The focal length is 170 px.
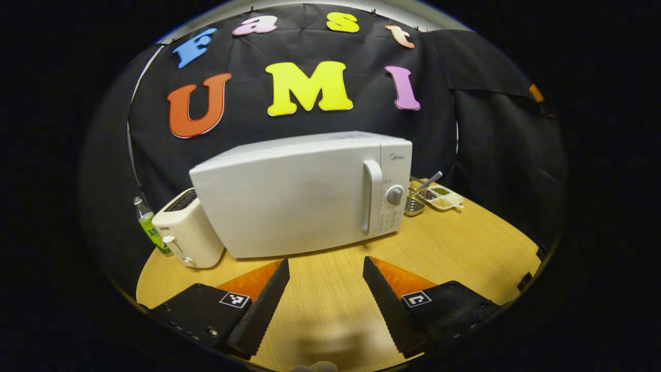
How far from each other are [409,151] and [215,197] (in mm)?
354

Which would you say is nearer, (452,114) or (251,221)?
(251,221)

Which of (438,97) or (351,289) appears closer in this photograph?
(351,289)

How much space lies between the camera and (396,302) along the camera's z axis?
0.212 ft

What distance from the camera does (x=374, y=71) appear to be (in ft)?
1.841

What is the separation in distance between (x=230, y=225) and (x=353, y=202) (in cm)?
23.4

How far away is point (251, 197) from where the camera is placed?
0.800 ft

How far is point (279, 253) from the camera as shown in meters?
0.313

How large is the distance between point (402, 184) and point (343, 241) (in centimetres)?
18.2

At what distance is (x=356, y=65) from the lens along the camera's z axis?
544mm

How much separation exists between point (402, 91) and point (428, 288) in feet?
2.779

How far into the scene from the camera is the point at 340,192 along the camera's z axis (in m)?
0.280

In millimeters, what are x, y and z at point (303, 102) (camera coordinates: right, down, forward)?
(-101, -383, 559)

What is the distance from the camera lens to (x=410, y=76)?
22.50 inches

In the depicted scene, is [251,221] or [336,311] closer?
[336,311]

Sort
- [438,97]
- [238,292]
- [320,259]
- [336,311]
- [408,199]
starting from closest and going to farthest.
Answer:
[238,292] → [336,311] → [320,259] → [408,199] → [438,97]

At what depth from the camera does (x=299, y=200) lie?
0.879ft

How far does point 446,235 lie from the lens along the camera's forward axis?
1.096 ft

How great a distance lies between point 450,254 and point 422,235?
3.94 inches

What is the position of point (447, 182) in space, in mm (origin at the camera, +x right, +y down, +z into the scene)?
(739, -44, 841)

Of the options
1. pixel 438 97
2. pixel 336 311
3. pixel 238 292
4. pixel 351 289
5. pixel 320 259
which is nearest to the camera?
pixel 238 292

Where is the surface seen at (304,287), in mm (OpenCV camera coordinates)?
(-45, 204, 250)

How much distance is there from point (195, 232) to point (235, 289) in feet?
0.832
